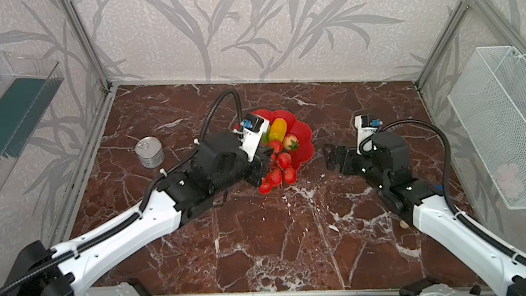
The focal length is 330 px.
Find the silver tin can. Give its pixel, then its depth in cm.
(149, 150), 98.8 cm
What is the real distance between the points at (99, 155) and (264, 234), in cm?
56.9
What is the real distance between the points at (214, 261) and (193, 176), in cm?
35.2
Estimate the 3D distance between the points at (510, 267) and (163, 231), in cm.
49.9
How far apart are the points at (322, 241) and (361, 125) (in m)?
0.336
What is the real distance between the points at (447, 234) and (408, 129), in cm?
63.8
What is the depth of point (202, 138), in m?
0.575
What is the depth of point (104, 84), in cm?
123.6
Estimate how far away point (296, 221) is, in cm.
90.8
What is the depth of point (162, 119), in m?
1.135
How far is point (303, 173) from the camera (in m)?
1.003
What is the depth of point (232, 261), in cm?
84.3
